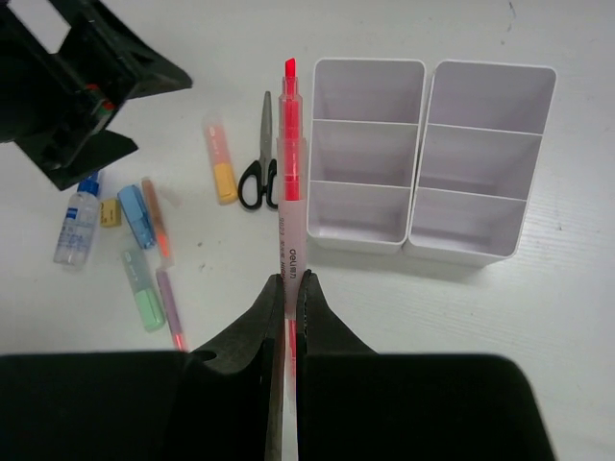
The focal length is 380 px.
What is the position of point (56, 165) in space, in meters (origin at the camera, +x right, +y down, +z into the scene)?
(-0.182, -0.049, 0.270)

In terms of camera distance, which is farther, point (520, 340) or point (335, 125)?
point (520, 340)

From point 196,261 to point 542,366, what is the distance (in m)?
0.384

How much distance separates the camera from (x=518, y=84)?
31.4 centimetres

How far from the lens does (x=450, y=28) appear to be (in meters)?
0.469

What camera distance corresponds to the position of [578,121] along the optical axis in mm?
421

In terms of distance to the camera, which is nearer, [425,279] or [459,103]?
[459,103]

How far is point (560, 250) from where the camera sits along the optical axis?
394 millimetres

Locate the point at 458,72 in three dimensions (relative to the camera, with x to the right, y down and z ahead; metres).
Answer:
(0.126, -0.136, 0.318)

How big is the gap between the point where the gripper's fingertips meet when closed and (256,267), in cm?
29.2

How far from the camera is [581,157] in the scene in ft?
1.350

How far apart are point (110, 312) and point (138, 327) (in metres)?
0.042

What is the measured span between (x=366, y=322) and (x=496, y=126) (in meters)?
0.230

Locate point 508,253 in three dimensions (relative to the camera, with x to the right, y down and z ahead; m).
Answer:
(0.179, 0.018, 0.339)

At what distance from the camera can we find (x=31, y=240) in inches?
19.05

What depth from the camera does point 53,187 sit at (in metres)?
0.497

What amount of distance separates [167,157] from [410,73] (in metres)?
0.313

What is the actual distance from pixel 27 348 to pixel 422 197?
0.487 m

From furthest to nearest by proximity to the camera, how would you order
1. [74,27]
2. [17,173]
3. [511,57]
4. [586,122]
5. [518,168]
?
[17,173], [511,57], [586,122], [518,168], [74,27]

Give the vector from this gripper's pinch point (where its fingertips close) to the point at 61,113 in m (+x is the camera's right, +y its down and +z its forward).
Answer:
(-0.156, -0.097, 0.095)

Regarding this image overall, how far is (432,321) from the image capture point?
39.6 centimetres

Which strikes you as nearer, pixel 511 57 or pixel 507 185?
pixel 507 185

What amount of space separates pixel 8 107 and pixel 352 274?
0.321 m

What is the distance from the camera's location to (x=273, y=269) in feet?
1.416

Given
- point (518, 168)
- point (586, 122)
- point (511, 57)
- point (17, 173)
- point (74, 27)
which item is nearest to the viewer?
point (74, 27)

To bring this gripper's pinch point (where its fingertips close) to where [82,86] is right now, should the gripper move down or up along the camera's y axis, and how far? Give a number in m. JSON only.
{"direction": "up", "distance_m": 0.111}

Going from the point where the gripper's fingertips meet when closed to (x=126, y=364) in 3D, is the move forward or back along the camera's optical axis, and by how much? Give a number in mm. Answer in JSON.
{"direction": "back", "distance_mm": 116}
